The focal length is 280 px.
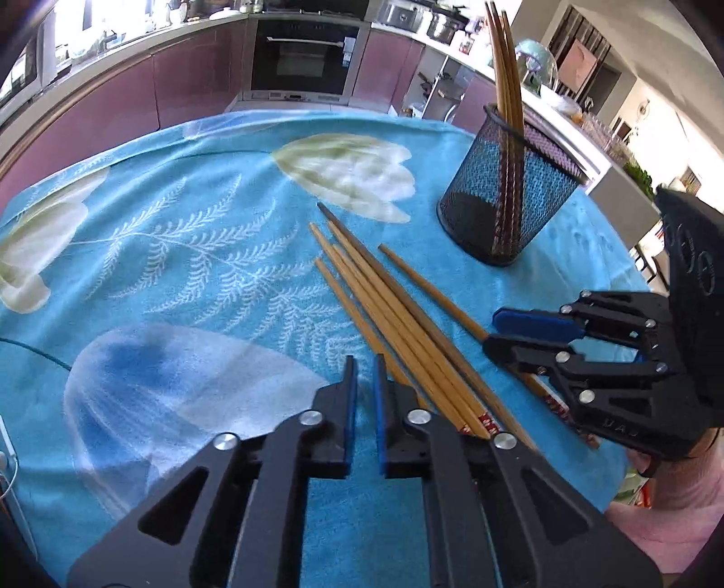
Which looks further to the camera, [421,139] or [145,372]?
[421,139]

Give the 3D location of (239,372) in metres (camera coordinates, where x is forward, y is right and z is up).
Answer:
(0.117, -0.058, -0.037)

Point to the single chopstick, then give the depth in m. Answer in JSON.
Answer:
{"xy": [430, 285], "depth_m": 0.169}

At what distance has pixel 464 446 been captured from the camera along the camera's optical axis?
0.070 meters

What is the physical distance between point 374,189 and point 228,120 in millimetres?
163

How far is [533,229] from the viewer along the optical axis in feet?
0.572

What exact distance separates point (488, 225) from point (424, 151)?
0.140 metres

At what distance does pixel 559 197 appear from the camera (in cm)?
14.3

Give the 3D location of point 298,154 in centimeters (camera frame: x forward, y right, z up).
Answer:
(21.3, -5.7, 11.8)

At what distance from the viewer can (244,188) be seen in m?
0.176

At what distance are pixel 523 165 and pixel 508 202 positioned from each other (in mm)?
30

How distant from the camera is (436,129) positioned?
0.301m

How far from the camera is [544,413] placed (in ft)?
0.465

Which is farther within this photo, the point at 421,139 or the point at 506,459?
the point at 421,139

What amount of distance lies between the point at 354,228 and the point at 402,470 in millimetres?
150

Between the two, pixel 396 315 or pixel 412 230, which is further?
pixel 412 230

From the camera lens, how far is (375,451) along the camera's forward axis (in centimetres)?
11.3

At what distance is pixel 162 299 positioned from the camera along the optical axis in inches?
4.80
